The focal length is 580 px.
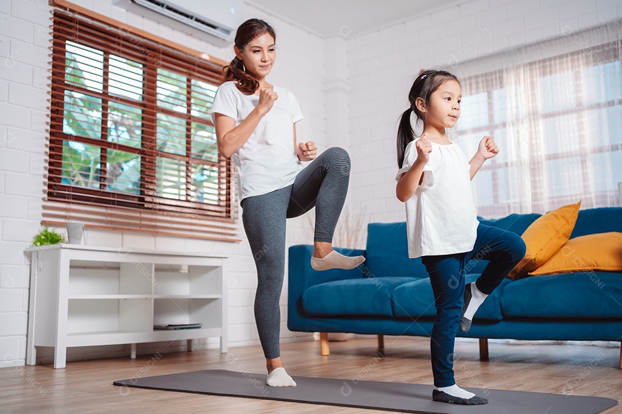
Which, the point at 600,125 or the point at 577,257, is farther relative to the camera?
the point at 600,125

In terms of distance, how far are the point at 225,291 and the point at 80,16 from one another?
210 cm

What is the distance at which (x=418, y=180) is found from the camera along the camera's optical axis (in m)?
1.82

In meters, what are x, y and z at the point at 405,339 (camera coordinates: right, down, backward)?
(0.78, 1.09, -4.77)

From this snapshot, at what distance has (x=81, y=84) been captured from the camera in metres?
3.83

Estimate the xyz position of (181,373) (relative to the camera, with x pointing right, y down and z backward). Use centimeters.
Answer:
(-60, 78, -269)

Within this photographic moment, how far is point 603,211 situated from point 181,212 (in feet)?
9.17

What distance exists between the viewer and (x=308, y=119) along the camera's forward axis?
18.7 ft

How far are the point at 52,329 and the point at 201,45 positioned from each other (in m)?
2.57

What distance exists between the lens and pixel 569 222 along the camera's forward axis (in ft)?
9.92

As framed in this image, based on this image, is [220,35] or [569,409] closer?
[569,409]

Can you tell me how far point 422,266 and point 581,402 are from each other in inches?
79.3

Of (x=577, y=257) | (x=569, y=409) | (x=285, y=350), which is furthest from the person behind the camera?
(x=285, y=350)

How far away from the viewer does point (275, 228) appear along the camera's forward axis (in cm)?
220

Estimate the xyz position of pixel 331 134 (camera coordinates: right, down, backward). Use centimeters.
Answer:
(21, -73, -587)

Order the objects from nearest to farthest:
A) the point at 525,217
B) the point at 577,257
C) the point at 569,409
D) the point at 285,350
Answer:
the point at 569,409
the point at 577,257
the point at 525,217
the point at 285,350

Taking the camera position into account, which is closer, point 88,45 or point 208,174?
point 88,45

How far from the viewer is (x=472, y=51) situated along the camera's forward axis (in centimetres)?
521

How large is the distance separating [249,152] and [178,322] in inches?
88.7

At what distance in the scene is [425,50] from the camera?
5498 millimetres

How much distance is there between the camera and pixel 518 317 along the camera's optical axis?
9.36 ft

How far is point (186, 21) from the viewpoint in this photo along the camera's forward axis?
4466mm

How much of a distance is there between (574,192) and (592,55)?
109 centimetres
